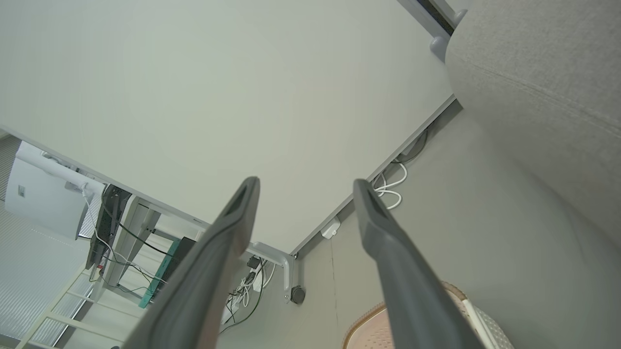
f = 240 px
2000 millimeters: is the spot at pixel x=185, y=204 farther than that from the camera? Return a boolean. False
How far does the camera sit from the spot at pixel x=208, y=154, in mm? 788 millimeters
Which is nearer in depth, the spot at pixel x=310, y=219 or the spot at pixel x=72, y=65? The spot at pixel x=72, y=65
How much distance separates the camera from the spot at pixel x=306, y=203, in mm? 917 millimeters
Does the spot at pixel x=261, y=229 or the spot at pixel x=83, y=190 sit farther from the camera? The spot at pixel x=83, y=190
